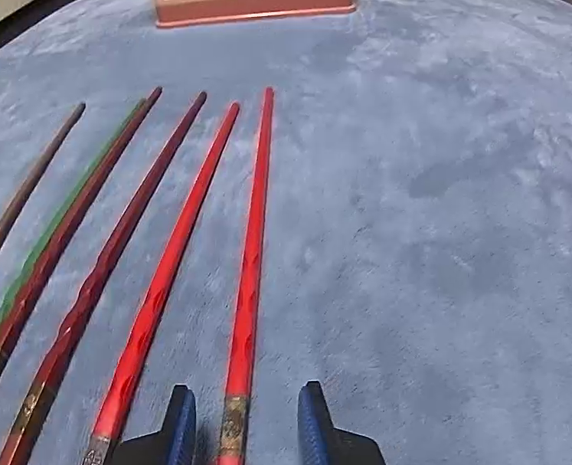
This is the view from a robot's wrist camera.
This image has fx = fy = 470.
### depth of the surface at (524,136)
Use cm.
24.2 centimeters

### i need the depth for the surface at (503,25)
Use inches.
15.1 inches

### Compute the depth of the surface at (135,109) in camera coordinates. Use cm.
27.8 centimeters

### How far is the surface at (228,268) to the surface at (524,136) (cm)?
18.3 centimeters

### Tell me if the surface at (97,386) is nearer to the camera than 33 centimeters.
yes

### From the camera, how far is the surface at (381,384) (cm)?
14.3 centimeters

